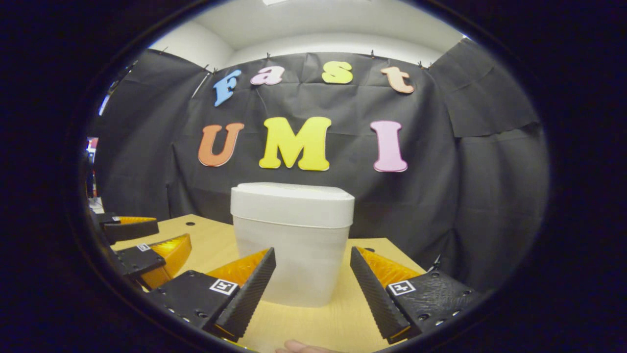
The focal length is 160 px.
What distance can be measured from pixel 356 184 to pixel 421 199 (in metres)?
0.354

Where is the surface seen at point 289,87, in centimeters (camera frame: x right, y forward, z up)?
(-14.5, 74.7, 62.6)

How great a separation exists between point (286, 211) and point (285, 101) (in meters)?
0.767

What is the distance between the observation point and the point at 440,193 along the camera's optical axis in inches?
23.92

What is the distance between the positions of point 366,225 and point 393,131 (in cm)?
53.4

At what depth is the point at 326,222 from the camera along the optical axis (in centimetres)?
20.7

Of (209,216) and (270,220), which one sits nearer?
(270,220)

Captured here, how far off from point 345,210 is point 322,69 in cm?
99.9

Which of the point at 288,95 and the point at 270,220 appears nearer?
the point at 270,220

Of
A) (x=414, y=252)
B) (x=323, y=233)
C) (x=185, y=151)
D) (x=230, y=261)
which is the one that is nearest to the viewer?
(x=323, y=233)

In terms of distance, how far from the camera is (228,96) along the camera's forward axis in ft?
2.503

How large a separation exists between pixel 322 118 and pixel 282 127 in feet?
0.665

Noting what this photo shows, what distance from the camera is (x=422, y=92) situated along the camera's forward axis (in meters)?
0.610

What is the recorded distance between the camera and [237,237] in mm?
217

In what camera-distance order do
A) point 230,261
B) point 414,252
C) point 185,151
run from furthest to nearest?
point 185,151
point 414,252
point 230,261

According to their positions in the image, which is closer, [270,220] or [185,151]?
[270,220]

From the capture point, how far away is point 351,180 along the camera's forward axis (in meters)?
0.681

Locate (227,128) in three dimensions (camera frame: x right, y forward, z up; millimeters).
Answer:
(-508, 756, 356)

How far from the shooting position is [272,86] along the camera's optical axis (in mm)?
749

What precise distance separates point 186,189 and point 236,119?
1.940ft

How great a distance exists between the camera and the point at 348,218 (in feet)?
0.706

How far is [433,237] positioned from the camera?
602mm

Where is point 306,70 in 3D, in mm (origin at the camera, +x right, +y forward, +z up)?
(-52, 748, 801)
